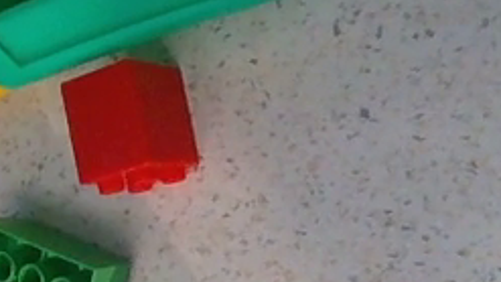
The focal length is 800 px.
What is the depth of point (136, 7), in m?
0.27
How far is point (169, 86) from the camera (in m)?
0.29
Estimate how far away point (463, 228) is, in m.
0.26
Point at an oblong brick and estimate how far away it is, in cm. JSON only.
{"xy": [47, 280], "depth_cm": 30.7}
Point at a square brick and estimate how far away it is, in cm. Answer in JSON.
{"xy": [128, 122], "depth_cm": 27.6}
